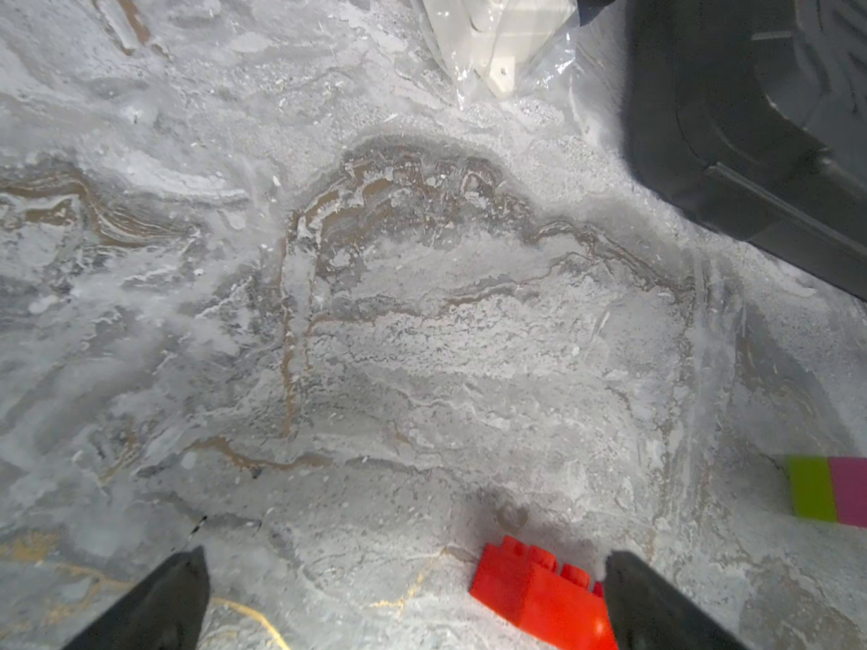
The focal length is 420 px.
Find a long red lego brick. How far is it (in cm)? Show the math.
Position in the image: (551, 605)
Endpoints: (539, 638), (575, 566)
Apparent size = sqrt((575 - 539)^2 + (638 - 566)^2) = 80 px
Physical size: about 2.6 cm
Distance from the camera = focal length * physical size / apparent size = 420 * 2.6 / 80 = 13.7 cm
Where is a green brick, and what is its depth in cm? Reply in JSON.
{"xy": [808, 468], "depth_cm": 23.2}
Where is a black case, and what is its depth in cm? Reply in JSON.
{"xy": [821, 133], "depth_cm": 17.9}
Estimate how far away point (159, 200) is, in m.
0.149
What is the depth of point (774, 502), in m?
0.230
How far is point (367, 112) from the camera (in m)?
0.185
